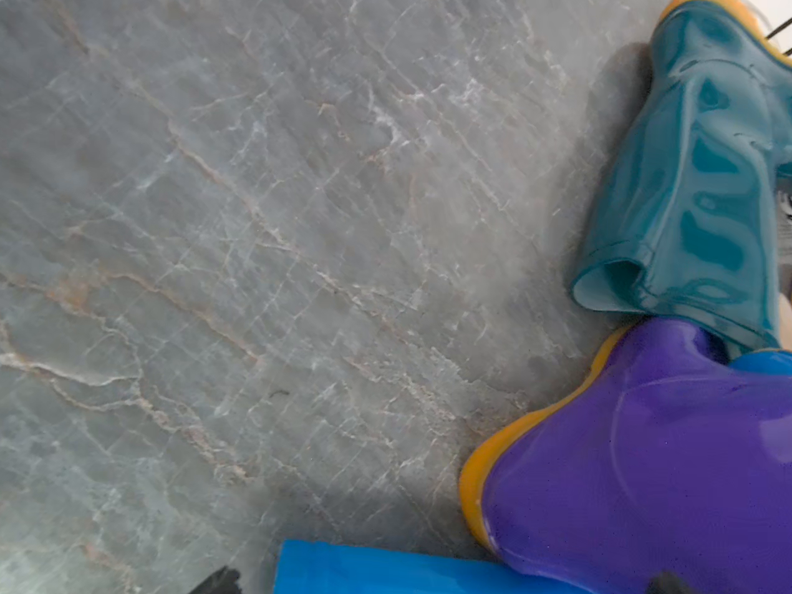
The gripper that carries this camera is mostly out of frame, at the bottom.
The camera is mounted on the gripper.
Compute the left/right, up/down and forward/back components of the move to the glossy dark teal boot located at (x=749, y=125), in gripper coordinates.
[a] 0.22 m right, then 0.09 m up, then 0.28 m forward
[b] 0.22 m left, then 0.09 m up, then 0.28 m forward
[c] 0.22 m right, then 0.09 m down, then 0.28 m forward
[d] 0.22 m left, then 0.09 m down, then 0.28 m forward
a

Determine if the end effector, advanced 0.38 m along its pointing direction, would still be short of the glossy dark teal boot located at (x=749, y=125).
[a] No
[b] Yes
a

